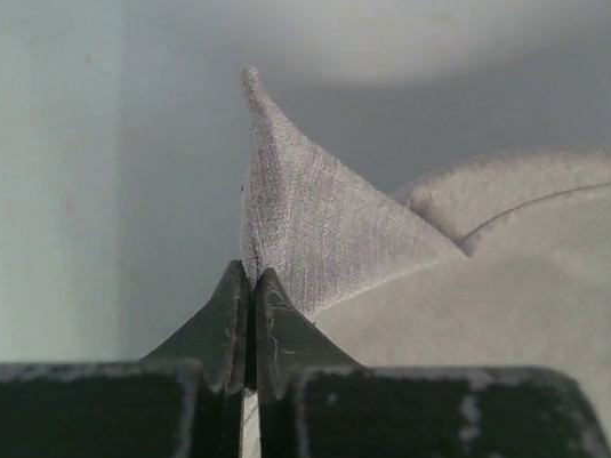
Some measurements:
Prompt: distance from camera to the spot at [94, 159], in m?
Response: 0.221

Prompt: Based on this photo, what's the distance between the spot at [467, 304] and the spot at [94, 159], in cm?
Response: 26.6

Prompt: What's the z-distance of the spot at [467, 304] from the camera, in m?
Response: 0.357

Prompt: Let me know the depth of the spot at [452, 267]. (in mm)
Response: 341

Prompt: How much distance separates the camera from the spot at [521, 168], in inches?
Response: 12.6

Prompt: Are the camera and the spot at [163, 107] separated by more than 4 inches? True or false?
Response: true

